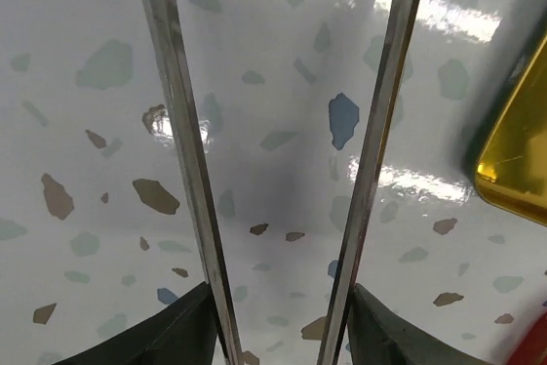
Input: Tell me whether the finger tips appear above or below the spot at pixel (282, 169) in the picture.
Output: Below
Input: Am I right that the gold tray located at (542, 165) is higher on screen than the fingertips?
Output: Yes
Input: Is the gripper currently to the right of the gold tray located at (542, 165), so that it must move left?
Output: No
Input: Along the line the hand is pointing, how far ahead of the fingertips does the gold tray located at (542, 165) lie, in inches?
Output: Approx. 1.8 inches
